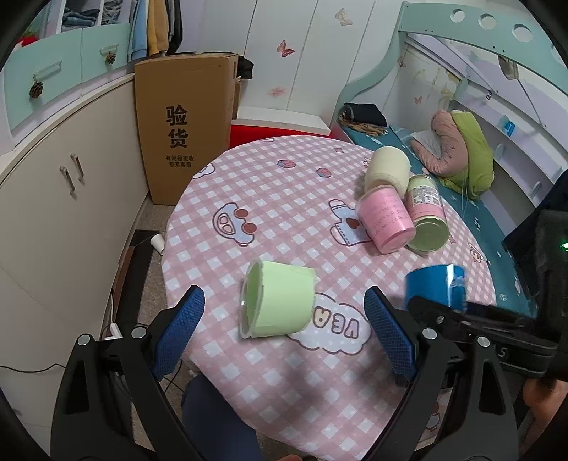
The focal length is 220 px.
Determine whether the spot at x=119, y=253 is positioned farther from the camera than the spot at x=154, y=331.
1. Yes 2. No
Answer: 1
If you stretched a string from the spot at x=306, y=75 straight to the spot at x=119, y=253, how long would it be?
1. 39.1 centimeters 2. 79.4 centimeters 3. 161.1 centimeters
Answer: 3
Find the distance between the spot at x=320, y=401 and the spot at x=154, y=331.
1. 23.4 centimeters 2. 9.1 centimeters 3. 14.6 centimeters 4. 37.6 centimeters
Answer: 3
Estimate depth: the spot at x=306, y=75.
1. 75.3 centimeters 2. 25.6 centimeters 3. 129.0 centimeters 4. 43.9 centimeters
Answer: 3
